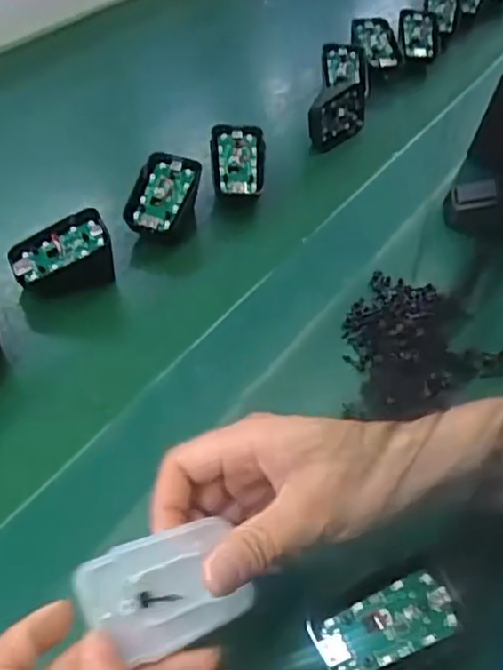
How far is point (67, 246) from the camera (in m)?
0.437
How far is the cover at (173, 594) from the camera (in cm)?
26.3
